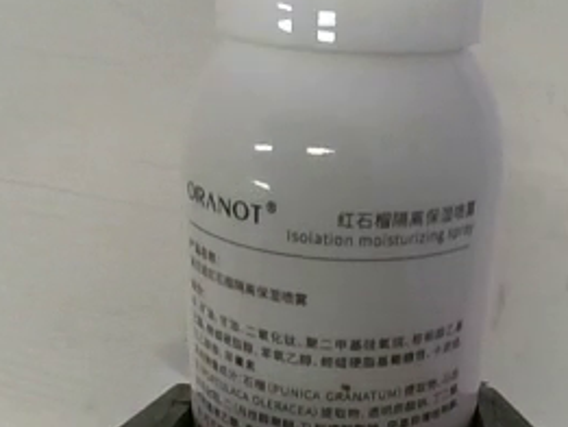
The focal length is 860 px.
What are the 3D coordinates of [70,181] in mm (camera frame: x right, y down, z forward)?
(-69, -10, 292)

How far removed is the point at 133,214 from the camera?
286 millimetres

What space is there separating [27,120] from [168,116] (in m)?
0.049

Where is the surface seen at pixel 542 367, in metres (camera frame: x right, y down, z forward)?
(0.079, 0.047, 0.252)

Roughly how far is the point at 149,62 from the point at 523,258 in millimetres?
134

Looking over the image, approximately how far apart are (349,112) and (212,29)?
18.6 cm

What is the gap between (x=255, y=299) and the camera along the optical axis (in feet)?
0.358

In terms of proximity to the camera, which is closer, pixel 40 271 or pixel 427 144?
pixel 427 144

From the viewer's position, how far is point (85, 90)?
290 mm

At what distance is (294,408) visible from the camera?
0.111 meters

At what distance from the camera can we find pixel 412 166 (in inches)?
4.03

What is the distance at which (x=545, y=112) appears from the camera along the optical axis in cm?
25.2

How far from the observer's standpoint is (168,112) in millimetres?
283

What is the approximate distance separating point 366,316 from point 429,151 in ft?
0.072

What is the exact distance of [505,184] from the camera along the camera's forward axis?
0.256 meters

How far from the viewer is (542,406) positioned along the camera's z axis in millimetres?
252

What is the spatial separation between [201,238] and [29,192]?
19.6cm

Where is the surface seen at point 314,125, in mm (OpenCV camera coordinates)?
(4, -10, 101)

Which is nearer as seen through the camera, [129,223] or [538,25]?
[538,25]

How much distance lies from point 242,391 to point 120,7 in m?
0.199

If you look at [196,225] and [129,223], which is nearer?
[196,225]

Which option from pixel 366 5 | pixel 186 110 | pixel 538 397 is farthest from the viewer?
pixel 186 110

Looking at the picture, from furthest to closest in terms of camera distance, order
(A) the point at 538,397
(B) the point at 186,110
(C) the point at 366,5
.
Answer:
(B) the point at 186,110, (A) the point at 538,397, (C) the point at 366,5
